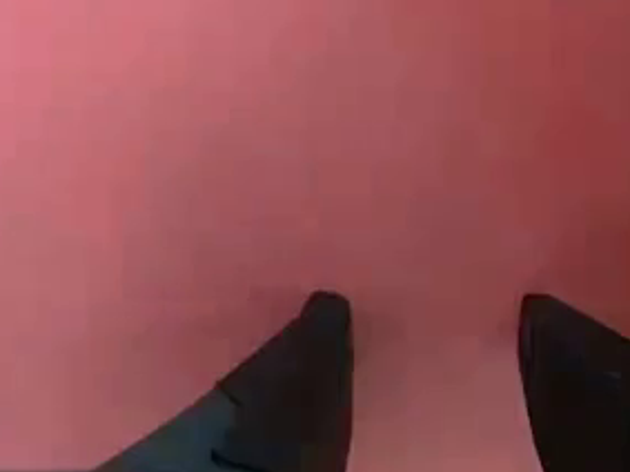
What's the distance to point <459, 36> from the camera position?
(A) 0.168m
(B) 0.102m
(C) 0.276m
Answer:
(B) 0.102m
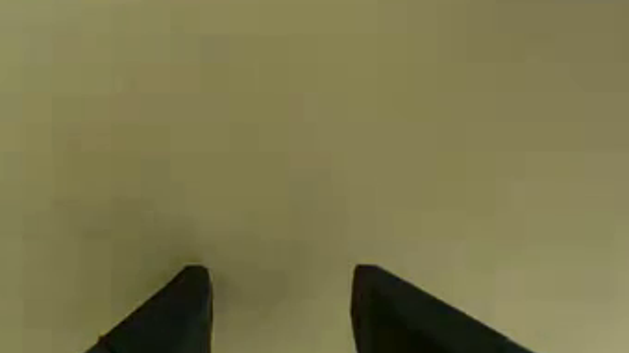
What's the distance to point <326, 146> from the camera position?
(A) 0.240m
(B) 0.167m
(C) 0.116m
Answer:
(C) 0.116m
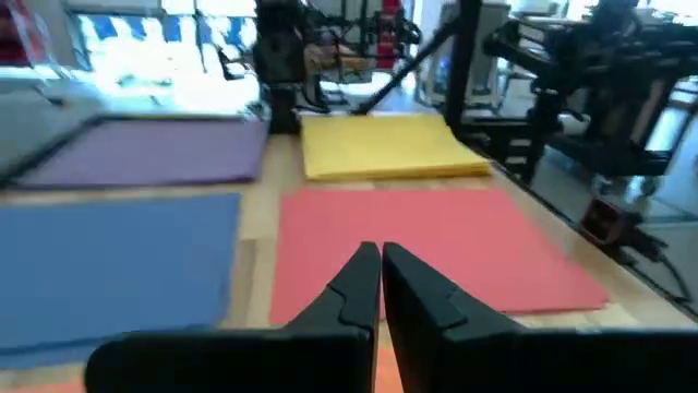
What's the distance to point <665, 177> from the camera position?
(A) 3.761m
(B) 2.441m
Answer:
(B) 2.441m
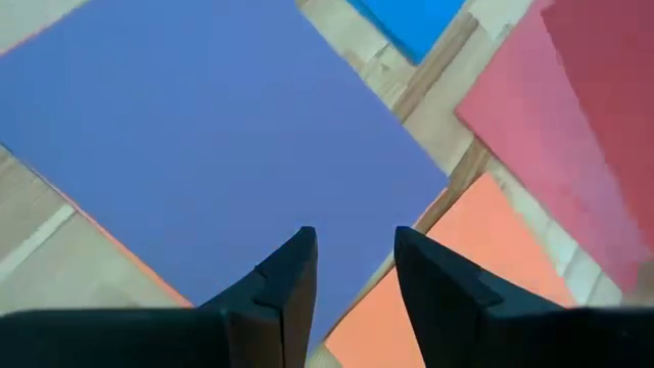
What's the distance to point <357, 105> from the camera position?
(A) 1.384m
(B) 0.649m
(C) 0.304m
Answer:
(C) 0.304m
